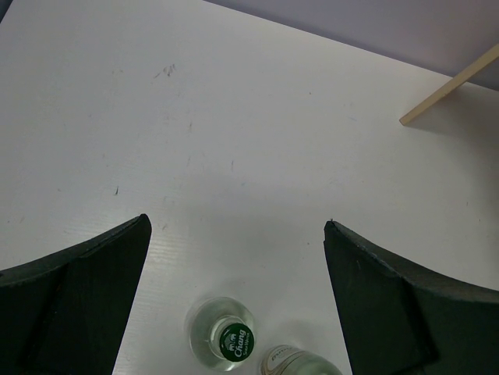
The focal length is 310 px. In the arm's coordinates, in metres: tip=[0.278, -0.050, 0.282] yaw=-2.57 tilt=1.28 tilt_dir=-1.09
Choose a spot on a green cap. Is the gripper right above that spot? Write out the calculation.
Green cap: at (236, 343)
Spot straight below the gripper: (188, 279)
Offset right in the image ≈ 0.026 m
Offset up in the image ≈ -0.061 m
Image right, in the arm's axes = (cos(yaw), sin(yaw)) = (cos(-2.57), sin(-2.57)) = (-0.841, -0.541)
Image up, in the arm's axes = (-sin(yaw), cos(yaw)) = (0.541, -0.841)
Move = offset right · image right + offset up · image up = 0.026 · (-0.841, -0.541) + (-0.061) · (0.541, -0.841) = (-0.055, 0.037) m
Target = tip + move = (0.278, -0.050) + (-0.055, 0.037) = (0.223, -0.013) m
Length of the move = √((-0.055)² + 0.037²) = 0.066 m
Lined up (within 0.02 m)? 0.066 ≥ 0.02, so no
